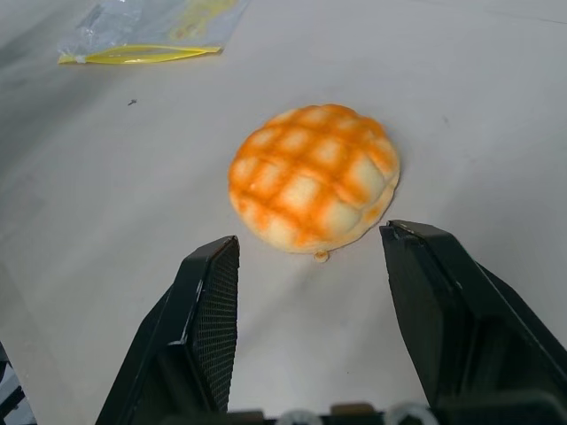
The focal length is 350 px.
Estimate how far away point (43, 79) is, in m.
0.41
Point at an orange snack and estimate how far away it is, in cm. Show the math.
Pixel: (314, 176)
Edge pixels: (250, 228), (381, 127)
Size in the image = sqrt((381 - 250)**2 + (228 - 127)**2) = 165 px
Real size ~ 9.0 cm
Depth = focal length * real size / size in the image = 350 * 9.0 / 165 = 19.1 cm
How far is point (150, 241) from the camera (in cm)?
22.5
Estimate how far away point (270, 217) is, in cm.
17.5
